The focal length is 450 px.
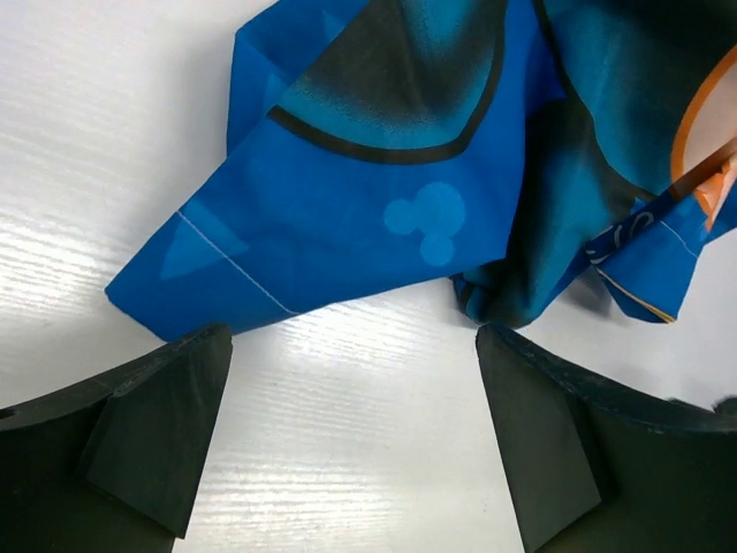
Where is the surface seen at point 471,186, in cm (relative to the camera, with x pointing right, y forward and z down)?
(4.3, 19.4, -4.2)

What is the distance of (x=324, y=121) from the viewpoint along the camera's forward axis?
17.3 centimetres

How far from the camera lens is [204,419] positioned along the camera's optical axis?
5.04 inches

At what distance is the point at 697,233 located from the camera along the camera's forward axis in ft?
0.934

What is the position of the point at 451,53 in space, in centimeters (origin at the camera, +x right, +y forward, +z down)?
(3.5, 19.5, -10.0)

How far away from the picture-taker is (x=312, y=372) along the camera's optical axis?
0.763ft

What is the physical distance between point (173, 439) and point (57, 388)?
103 millimetres

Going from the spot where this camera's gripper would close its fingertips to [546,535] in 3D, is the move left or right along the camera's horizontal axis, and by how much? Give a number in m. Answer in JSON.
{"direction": "right", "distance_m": 0.044}

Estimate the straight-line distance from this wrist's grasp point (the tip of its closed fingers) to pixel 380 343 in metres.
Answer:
0.107

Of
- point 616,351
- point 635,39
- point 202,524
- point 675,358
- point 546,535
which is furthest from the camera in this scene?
point 675,358

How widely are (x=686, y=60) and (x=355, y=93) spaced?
168 millimetres

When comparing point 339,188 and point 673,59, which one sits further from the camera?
point 673,59

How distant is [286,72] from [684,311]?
1.433 feet

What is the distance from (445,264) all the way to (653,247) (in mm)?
177

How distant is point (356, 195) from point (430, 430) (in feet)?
0.515

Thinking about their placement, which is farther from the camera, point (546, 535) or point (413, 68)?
point (413, 68)

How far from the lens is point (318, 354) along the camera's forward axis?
235 mm

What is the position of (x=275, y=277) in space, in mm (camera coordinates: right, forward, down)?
(-38, 178, -2)

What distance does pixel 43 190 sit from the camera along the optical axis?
0.179m

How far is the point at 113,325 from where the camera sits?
0.188 meters

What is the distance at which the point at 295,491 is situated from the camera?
22.3cm

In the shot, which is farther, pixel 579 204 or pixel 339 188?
pixel 579 204

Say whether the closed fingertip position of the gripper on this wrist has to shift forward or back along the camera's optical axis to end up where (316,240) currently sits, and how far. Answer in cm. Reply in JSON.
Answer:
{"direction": "forward", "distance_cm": 2.8}

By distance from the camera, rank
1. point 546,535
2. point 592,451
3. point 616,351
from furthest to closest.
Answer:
1. point 616,351
2. point 546,535
3. point 592,451

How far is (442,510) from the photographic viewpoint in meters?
0.269

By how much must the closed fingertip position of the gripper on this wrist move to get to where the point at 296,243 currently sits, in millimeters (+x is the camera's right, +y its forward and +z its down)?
(-24, 27, -32)

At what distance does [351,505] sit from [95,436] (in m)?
0.189
